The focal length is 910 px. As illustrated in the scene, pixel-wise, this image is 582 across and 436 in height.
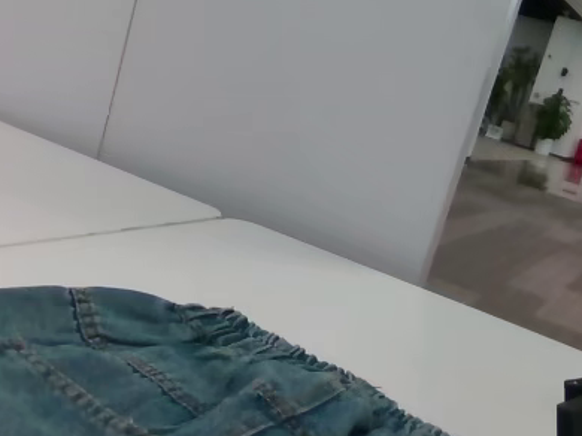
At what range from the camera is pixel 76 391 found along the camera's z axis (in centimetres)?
38.5

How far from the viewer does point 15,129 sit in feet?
3.25

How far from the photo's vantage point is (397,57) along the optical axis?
0.83m

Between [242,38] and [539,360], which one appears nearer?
[539,360]

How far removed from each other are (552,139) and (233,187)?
3.92m

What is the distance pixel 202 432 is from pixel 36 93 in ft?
2.40

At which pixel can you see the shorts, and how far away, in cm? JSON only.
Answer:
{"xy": [123, 427], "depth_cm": 36.6}

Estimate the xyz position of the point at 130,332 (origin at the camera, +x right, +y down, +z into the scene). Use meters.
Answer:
(-0.078, 0.056, 0.447)

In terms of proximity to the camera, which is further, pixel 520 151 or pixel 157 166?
pixel 520 151

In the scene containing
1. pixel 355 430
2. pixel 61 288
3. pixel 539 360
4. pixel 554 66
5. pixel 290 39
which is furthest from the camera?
pixel 554 66

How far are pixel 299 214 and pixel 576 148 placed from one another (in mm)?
3935

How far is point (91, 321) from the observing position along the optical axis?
44.3 cm

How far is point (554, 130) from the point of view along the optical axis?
4.55 m

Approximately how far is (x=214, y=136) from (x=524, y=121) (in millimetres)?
3910

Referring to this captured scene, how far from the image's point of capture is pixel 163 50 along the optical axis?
923mm

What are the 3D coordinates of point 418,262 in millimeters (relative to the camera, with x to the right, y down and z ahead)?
(117, 40, 835)

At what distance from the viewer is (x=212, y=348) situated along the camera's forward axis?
0.45m

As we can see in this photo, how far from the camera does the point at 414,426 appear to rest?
14.96 inches
